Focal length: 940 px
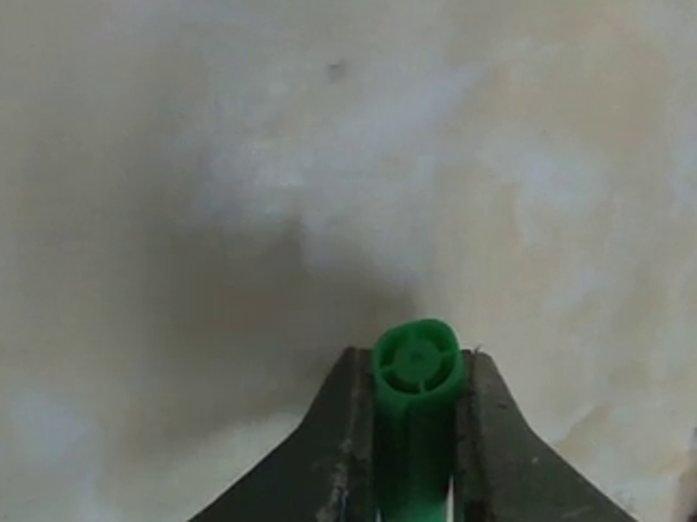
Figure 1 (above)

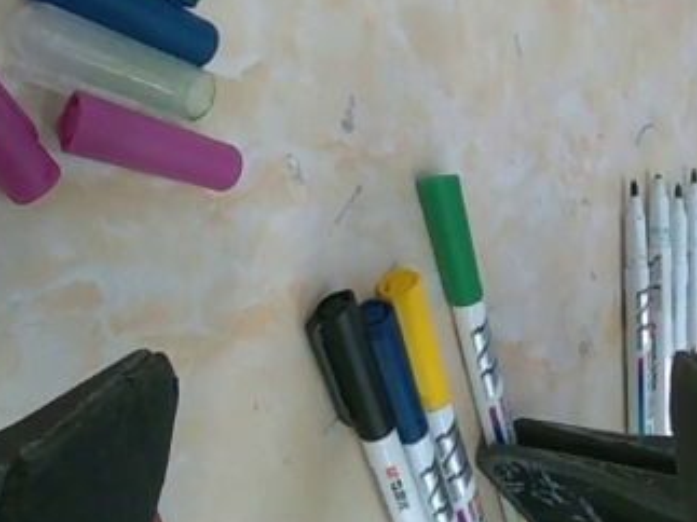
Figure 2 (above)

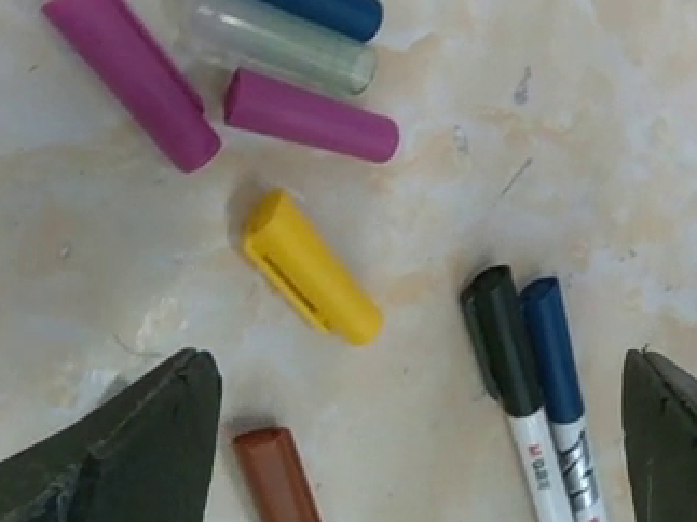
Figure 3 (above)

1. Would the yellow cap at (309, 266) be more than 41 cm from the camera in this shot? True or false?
False
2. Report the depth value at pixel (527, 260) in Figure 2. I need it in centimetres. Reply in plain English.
About 32.4 cm from the camera.
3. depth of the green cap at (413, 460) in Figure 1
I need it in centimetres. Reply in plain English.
I'd estimate 13.1 cm.
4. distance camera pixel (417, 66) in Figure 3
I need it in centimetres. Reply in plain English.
Maybe 22.7 cm.
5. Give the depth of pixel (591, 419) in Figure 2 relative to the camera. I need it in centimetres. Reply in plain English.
36.2 cm or so.
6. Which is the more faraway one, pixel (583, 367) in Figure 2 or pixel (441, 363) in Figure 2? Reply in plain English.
I think pixel (583, 367) in Figure 2.
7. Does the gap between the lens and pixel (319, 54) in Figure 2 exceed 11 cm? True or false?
True
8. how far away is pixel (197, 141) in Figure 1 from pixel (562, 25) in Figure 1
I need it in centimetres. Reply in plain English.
About 6.2 cm apart.
